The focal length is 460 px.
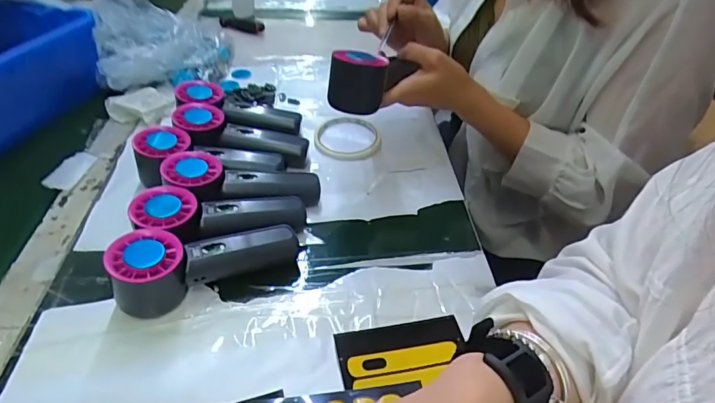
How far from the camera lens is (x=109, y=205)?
1.496ft

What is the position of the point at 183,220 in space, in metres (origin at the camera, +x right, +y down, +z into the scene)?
(-0.152, 0.017, 0.400)

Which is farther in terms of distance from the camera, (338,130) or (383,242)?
(338,130)

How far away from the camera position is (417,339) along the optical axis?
37.8cm

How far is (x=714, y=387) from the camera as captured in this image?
0.197 metres

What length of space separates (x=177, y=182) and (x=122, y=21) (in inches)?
15.23

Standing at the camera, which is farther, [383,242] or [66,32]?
[66,32]

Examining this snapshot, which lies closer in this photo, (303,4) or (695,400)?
(695,400)

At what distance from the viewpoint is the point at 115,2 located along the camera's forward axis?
2.157ft

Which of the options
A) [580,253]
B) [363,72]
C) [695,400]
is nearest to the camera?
[695,400]

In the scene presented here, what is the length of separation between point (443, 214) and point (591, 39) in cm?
23.0

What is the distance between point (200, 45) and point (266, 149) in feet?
0.854

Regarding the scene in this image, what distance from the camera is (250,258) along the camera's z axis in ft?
1.375

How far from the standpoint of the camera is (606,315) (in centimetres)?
27.3

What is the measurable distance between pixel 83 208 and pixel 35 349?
0.163 metres

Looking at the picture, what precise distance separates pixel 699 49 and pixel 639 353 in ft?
1.011

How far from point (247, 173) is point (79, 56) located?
0.370m

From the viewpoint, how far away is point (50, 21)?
2.118 ft

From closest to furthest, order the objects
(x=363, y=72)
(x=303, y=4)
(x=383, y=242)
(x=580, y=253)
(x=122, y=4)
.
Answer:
(x=580, y=253) < (x=363, y=72) < (x=383, y=242) < (x=122, y=4) < (x=303, y=4)

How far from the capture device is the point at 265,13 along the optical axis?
1009 mm

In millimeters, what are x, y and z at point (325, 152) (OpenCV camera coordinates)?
(-40, -61, 567)

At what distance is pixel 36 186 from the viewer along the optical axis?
507 mm

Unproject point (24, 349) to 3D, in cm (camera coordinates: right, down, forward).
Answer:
(-25.9, 11.5, 35.5)
